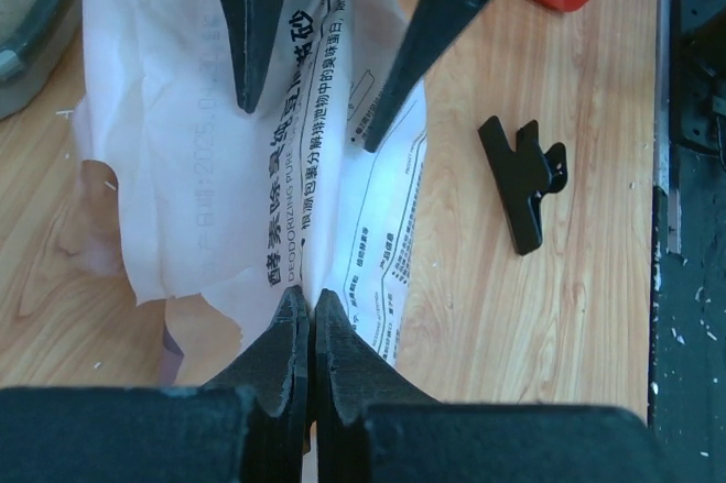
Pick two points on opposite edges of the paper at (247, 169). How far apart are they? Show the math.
Physical span ~ 13.7 cm
Edge pixels: (112, 169), (420, 169)
Span in the image = 420 - 112 = 308 px
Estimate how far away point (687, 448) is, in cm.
30.0
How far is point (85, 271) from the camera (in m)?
0.263
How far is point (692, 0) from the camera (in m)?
0.445
